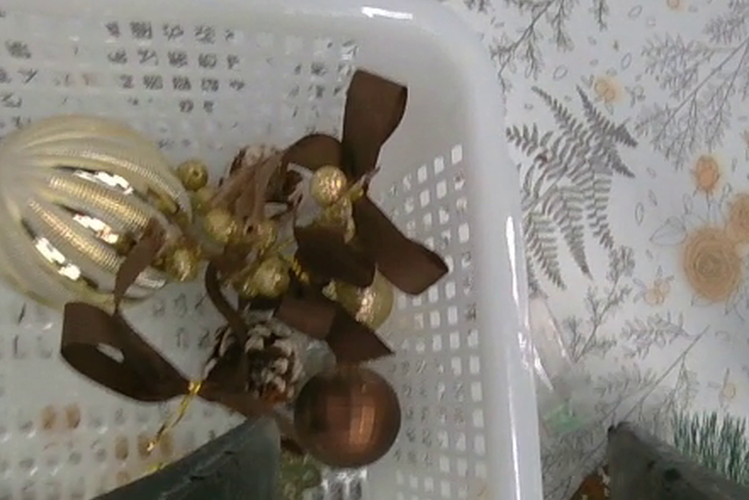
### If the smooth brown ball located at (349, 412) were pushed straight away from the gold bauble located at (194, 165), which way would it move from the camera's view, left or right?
right

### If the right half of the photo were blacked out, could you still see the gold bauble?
yes

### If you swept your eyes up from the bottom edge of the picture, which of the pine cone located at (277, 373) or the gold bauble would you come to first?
the pine cone

